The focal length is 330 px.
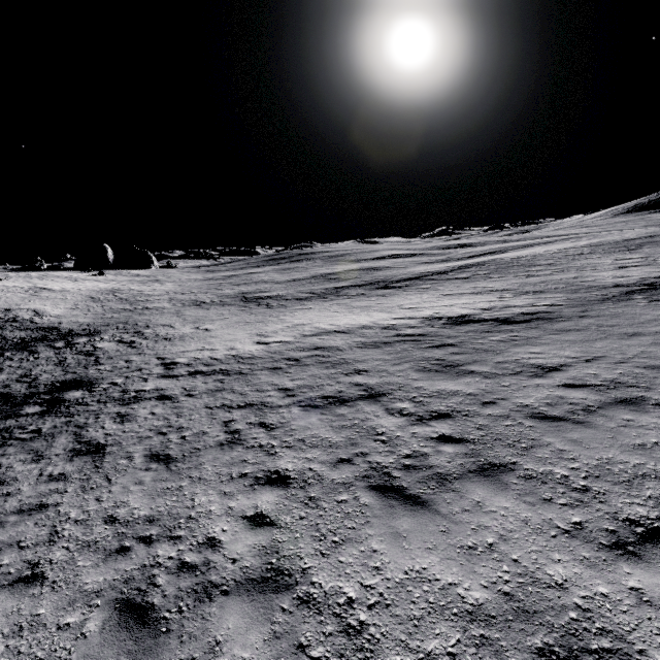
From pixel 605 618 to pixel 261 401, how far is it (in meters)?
8.70

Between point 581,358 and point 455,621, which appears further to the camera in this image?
point 581,358

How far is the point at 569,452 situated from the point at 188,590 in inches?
267

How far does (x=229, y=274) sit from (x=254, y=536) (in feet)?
241

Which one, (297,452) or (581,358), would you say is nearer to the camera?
(297,452)

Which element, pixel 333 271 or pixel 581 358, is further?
pixel 333 271

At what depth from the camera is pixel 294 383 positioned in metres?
11.7

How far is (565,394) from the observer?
8.23m

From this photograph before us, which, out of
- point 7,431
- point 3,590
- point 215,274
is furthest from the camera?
point 215,274

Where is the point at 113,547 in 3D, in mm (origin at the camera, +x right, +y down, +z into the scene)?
(-3654, 3672, 5582)

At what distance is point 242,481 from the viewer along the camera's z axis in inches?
267

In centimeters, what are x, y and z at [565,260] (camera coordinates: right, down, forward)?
(1920, -567, 2689)

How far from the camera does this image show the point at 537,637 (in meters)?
3.51

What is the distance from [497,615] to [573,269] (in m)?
25.8

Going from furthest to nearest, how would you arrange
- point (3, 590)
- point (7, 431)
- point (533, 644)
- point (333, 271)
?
point (333, 271), point (7, 431), point (3, 590), point (533, 644)

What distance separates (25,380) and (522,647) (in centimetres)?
2254

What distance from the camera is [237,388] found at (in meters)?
12.0

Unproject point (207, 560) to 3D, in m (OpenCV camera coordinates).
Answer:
(-1.87, 3.53, 5.05)

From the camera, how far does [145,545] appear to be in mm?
5523

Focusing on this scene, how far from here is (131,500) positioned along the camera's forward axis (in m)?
6.69

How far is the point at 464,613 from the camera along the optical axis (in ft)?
12.6

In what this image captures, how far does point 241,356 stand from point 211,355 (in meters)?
2.01

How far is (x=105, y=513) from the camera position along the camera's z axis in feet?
21.1
